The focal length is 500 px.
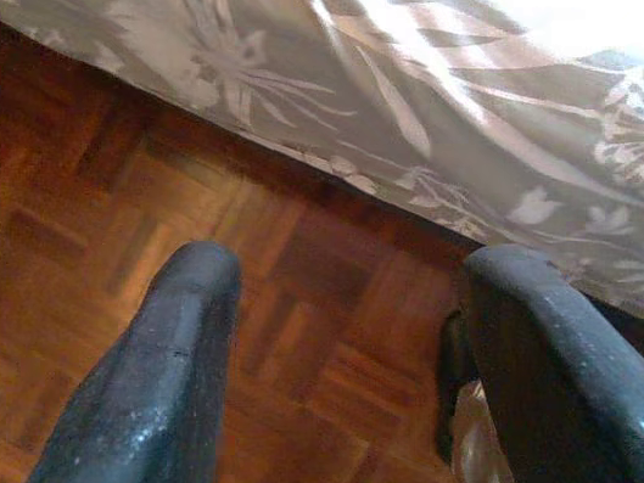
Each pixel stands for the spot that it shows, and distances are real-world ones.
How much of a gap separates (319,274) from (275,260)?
0.205ft

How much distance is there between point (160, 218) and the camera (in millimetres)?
687

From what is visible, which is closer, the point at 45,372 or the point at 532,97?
the point at 532,97

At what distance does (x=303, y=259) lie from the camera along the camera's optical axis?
665 mm

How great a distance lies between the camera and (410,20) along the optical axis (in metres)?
0.246

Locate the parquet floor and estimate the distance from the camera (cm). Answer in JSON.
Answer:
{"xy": [107, 229], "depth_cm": 69.6}

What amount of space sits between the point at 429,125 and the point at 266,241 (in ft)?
1.371

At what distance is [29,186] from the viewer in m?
0.713

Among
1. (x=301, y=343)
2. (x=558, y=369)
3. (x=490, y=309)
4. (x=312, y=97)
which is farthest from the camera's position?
(x=301, y=343)

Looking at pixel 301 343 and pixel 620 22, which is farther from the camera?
pixel 301 343

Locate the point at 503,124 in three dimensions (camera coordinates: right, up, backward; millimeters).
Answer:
(98, 63, -264)

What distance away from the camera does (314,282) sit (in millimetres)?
665

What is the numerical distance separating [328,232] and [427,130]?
1.284 ft

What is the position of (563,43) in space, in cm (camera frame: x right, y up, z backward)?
(11.7, 9.7, -23.7)

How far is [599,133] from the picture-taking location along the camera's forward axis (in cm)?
25.3

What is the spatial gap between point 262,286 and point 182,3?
440 mm

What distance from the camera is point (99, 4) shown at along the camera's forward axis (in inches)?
12.01

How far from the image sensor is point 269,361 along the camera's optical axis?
0.664 metres
